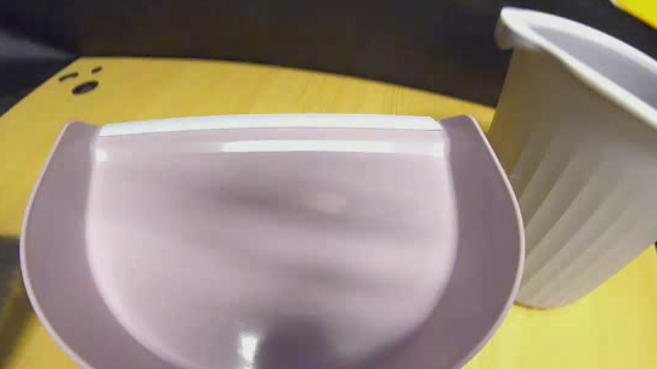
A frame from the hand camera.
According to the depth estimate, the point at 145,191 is 166 mm from the camera.
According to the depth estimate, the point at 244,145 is 174 mm from the camera.
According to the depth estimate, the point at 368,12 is 433 mm from the camera.
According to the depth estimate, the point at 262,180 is 171 mm from the camera.
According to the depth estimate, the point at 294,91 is 557 mm from the camera.
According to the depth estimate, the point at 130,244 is 155 mm from the camera.
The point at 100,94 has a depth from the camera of 538 mm.
